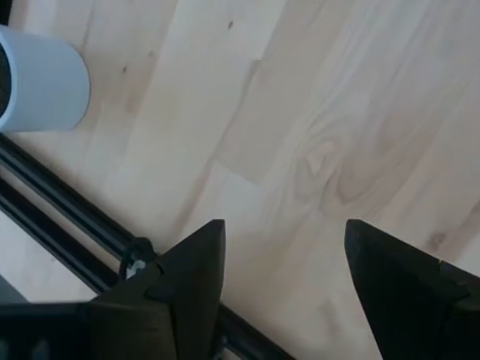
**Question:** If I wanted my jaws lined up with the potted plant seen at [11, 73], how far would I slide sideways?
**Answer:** 216 millimetres to the left

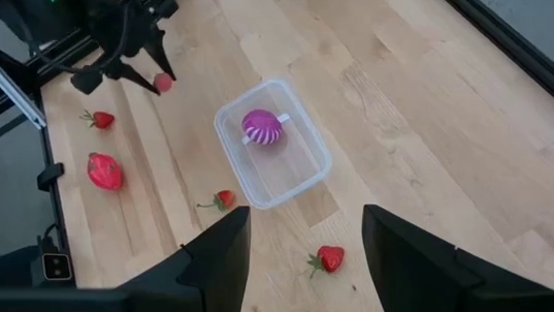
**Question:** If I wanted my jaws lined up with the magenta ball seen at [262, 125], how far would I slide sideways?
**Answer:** 26 millimetres to the left

